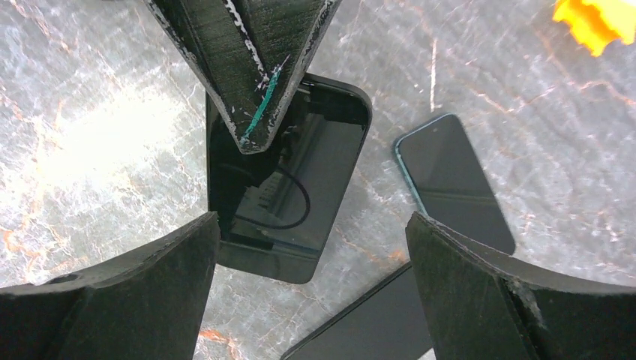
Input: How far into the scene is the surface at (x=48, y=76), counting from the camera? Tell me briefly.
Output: About 22.8 centimetres.
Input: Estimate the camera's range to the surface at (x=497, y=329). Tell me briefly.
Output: It's 7.5 centimetres away.
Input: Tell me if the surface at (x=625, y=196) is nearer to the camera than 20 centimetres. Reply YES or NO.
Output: NO
